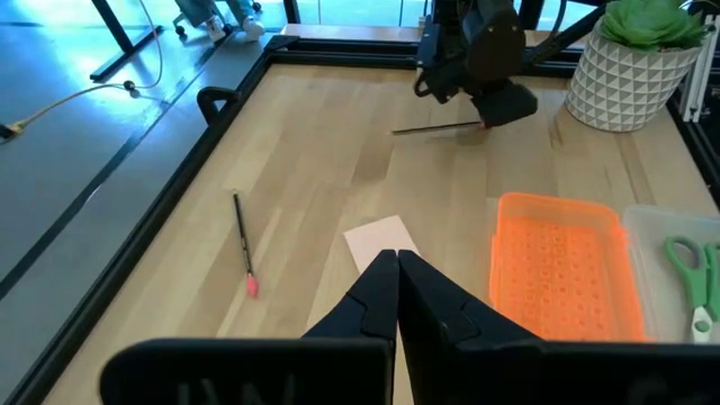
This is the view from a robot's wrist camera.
Depth reading at the spot at x=380, y=164? Measure in m. Answer: 0.547
In this image, is the spot at x=398, y=369 over 0.7 meters away from the camera? Reply YES or NO. Answer: NO
Compared with the spot at x=59, y=63, is the spot at x=8, y=192 closer to the camera? Reply YES or NO. Answer: YES
Give me the range from the camera to the spot at x=507, y=50. Measure in m. Answer: 0.388
Estimate depth: the spot at x=181, y=29. Measure in m. Answer: 2.917
Determine whether the spot at x=186, y=252 is positioned at a distance of less than 0.8 meters from the camera. Reply YES or NO. Answer: YES
